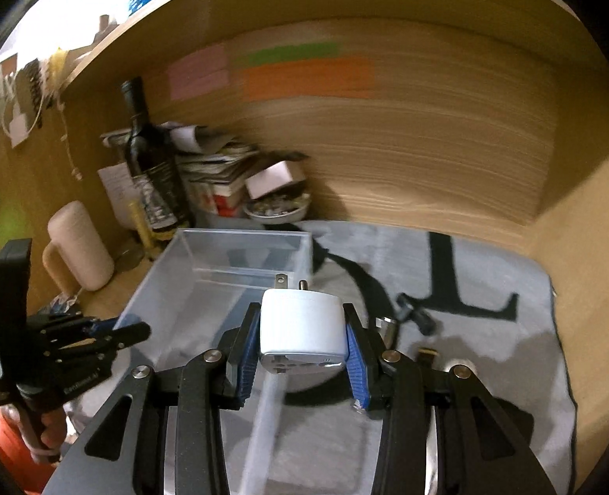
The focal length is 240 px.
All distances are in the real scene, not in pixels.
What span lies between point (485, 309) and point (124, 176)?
597 mm

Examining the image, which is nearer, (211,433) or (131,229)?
(211,433)

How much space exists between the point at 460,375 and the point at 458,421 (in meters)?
0.020

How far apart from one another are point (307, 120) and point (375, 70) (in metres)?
0.134

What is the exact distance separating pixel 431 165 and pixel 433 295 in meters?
0.195

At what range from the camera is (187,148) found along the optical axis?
11.99 inches

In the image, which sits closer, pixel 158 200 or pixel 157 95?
pixel 158 200

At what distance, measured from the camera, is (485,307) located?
0.768ft

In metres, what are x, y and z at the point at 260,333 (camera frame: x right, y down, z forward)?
(-0.019, 0.037, 0.098)

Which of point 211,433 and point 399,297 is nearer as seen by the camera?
point 211,433

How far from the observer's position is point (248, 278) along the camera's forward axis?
0.296 metres

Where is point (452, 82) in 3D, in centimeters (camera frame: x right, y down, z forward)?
(20.5, -22.8, 22.7)

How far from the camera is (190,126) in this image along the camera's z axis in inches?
11.33

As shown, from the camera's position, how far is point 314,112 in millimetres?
331

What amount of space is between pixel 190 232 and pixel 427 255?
314 mm

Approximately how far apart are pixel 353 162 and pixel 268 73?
0.201 meters

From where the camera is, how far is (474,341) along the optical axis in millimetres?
205

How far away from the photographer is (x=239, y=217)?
372 mm

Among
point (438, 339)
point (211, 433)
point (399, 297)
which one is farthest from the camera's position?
point (399, 297)

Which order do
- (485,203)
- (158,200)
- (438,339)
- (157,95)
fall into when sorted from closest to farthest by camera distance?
(438,339) → (158,200) → (485,203) → (157,95)

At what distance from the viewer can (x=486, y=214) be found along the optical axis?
1.052ft

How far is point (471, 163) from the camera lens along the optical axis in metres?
0.288

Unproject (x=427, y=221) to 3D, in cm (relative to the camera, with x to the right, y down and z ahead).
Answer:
(20.9, -4.4, 37.4)
